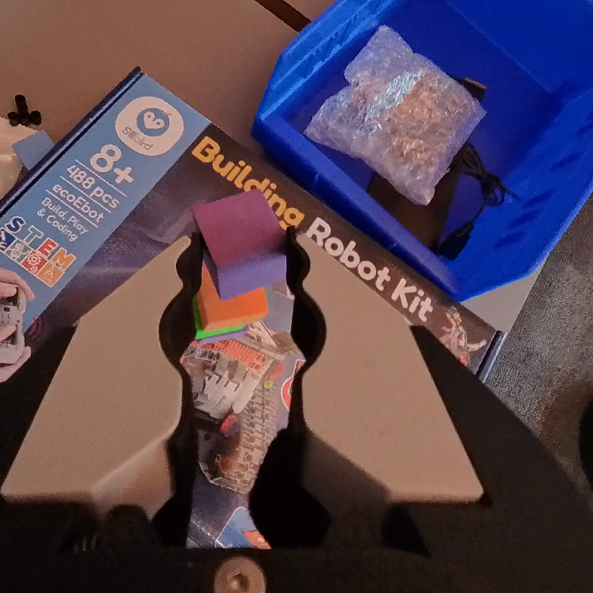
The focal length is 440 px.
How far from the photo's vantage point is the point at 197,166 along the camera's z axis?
0.960 ft

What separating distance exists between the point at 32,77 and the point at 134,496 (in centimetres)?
38.4

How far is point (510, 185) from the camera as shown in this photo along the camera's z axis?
41.5cm

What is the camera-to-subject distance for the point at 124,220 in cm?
27.1

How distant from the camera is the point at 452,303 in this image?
0.33 meters

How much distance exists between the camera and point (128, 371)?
0.08 m

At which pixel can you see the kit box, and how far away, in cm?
(71,208), 26.2 cm

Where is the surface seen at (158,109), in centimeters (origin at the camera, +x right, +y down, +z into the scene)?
(-9.9, -13.2, 29.3)

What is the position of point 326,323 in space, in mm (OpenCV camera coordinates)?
(5, 5, 96)

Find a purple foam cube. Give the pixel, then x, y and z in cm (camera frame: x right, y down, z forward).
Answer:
(233,225), at (-2.2, -2.4, 14.2)

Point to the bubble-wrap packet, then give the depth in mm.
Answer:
(396, 117), 356 mm

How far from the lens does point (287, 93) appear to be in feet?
1.08

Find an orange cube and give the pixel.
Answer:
[228,308]

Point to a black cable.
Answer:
[459,239]

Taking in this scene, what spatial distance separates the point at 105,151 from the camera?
0.28m

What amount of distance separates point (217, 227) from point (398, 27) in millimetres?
399

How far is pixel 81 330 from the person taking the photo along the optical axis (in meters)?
0.09
